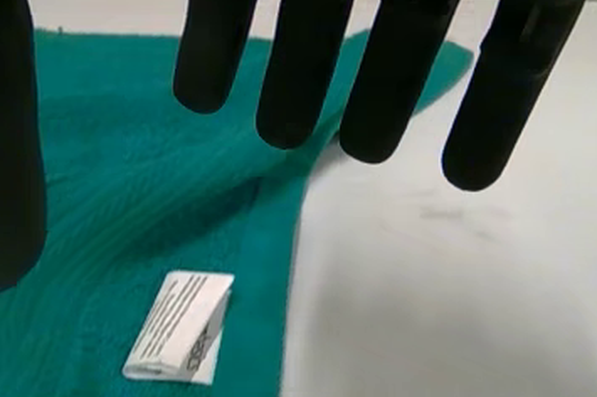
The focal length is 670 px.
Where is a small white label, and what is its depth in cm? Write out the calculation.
Position in the image: (179, 328)
Opposite edges: (145, 320), (221, 335)
Span in pixels = sqrt((221 - 145)^2 + (335 - 320)^2) = 77 px
Physical span: about 2.5 cm
Distance from the camera = focal length * physical span / span in pixels = 670 * 2.5 / 77 = 21.8 cm
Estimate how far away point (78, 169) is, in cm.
30.9
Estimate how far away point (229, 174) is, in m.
0.283
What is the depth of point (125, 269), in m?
0.243
